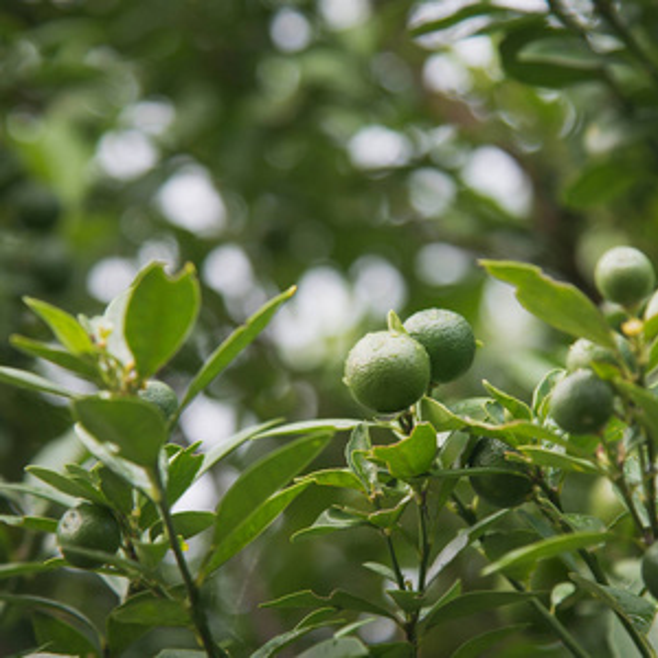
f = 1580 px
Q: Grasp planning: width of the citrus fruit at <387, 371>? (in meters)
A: Approximately 0.031 meters.
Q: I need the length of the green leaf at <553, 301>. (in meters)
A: Approximately 0.056 meters.
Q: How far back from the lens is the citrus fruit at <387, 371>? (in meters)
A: Approximately 0.587 meters.
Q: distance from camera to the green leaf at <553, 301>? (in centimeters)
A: Approximately 55.0 centimeters.
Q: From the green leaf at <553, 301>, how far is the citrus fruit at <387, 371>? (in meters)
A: Approximately 0.075 meters.
